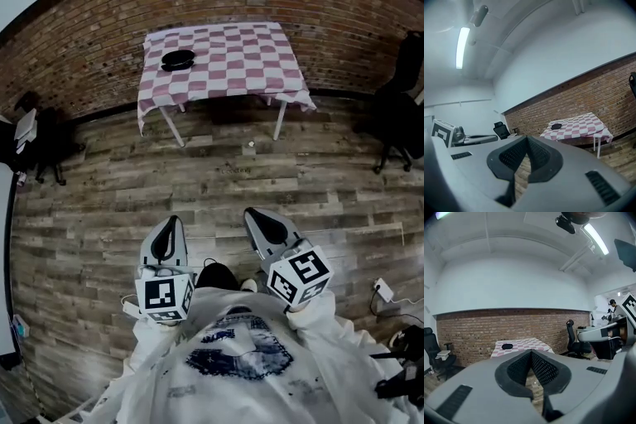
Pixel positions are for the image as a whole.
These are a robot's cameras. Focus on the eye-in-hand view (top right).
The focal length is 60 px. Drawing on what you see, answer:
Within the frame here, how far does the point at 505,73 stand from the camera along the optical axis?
1.956 m

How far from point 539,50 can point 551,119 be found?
1.589m

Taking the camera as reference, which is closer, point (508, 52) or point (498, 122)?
point (508, 52)

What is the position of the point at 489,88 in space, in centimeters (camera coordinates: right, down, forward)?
(-187.1, -81.8, 254.8)

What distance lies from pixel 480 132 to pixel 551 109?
8.040ft

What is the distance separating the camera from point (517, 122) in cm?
209.9

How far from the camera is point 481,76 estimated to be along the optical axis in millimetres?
2207

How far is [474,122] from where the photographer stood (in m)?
1.772

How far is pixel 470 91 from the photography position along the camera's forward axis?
1904mm

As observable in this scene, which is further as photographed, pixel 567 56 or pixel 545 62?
pixel 545 62

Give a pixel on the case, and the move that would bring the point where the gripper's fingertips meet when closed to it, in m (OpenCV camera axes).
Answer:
(556, 126), offset (0.408, 0.253, 0.766)

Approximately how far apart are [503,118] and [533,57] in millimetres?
2464

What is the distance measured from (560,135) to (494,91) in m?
2.974

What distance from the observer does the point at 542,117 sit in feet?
4.887

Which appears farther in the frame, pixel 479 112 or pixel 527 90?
pixel 479 112

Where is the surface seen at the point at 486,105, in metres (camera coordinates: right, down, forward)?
(-1.786, -0.024, 2.280)

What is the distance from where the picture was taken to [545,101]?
1.387 metres

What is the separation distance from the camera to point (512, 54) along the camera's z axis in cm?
167.1
